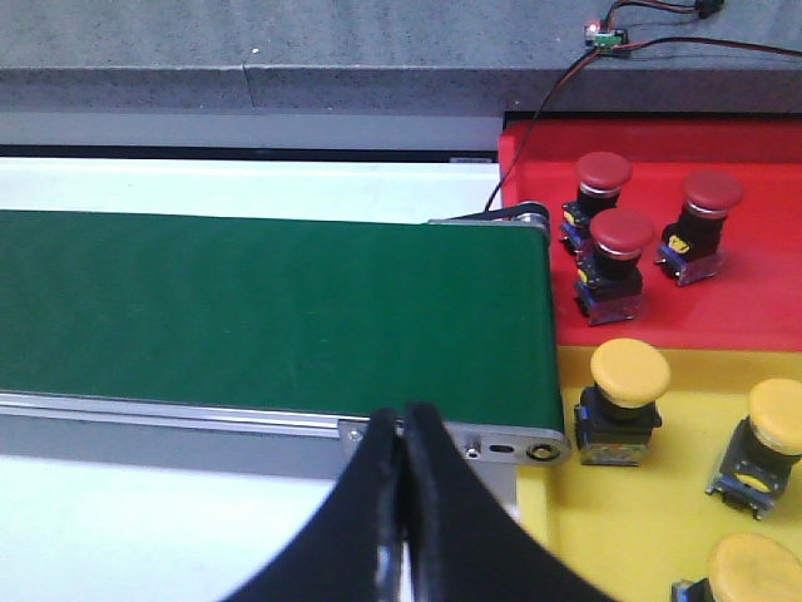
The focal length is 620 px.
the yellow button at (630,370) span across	3.6cm.
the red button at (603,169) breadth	3.5cm.
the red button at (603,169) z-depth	42.1cm.
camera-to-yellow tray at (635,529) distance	32.6cm.
